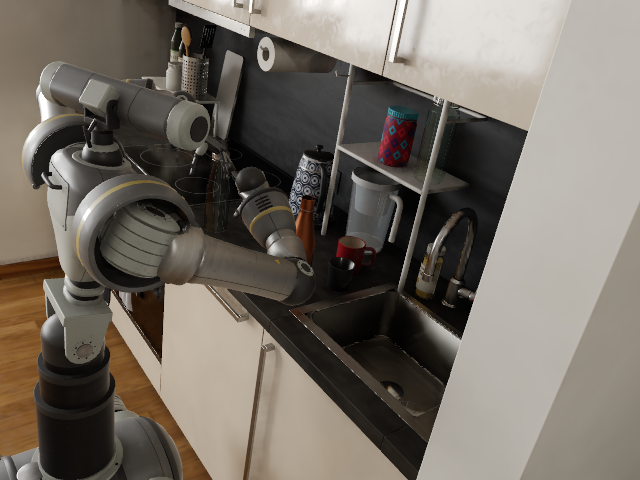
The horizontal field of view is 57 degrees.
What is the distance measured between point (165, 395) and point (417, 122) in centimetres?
131.6

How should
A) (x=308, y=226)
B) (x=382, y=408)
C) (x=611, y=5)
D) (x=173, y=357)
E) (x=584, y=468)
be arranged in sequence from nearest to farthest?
(x=611, y=5)
(x=584, y=468)
(x=382, y=408)
(x=308, y=226)
(x=173, y=357)

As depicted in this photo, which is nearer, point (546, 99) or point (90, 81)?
point (546, 99)

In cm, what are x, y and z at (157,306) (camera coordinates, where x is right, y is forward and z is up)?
(-57.2, 205.5, -23.4)

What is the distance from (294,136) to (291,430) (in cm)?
117.1

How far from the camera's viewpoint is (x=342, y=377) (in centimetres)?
124.3

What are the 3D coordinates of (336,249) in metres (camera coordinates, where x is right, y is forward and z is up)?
(0.050, 1.774, -0.029)

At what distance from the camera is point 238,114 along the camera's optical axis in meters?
2.534

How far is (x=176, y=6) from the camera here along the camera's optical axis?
6.896ft

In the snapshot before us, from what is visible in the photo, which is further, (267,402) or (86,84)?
(267,402)

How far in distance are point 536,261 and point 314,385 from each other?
2.577 feet

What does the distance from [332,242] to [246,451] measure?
0.660 meters

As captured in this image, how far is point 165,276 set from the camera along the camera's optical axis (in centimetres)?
96.9

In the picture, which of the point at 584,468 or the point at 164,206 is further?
the point at 164,206

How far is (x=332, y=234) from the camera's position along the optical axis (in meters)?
1.864

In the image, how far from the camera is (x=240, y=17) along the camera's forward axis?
175.8 centimetres

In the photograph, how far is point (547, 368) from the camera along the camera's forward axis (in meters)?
0.641

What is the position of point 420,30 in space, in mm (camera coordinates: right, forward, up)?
(208, 1207, 434)

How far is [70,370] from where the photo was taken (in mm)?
1172

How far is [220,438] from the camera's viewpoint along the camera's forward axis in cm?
178.5

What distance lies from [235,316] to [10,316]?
1.697 m

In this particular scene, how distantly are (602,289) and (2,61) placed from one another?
268.0 centimetres

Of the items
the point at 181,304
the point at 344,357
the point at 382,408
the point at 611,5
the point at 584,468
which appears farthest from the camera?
the point at 181,304
